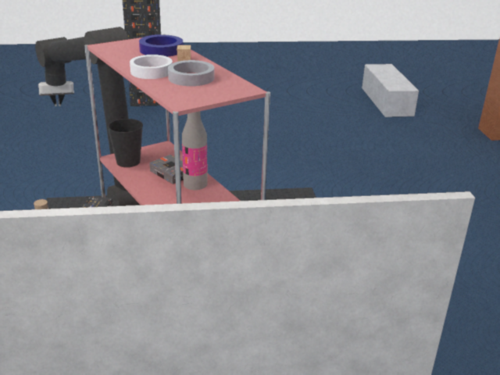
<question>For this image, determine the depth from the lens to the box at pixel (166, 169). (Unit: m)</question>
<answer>1.52 meters.</answer>
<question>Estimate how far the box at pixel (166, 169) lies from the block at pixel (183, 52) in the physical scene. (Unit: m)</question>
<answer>0.31 meters.</answer>
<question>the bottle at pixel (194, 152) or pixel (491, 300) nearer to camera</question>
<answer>The bottle at pixel (194, 152).</answer>
